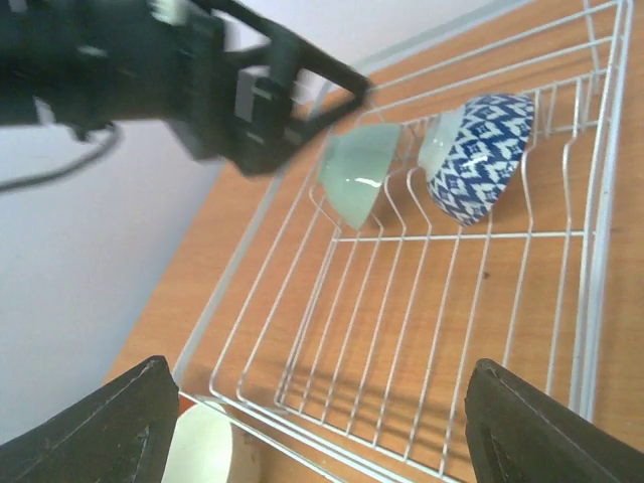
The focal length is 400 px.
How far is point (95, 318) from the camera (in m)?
0.751
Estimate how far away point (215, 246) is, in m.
0.714
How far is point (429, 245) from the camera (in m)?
0.395
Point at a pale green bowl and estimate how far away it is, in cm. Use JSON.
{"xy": [358, 156], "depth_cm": 37.6}
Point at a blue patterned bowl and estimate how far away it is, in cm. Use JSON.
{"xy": [473, 146], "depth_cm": 28.6}
